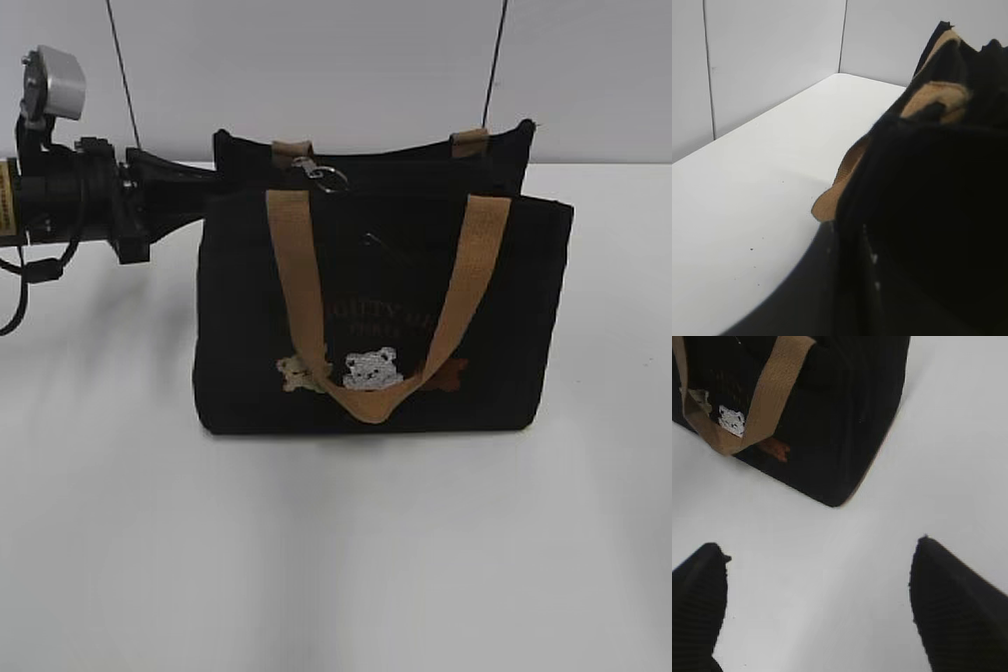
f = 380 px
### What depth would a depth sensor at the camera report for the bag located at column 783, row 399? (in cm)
The camera is 30.6 centimetres from the bag located at column 783, row 399.

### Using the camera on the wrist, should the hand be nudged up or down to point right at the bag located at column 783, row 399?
Up, in its own frame.

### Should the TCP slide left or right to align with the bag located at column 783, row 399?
Left!

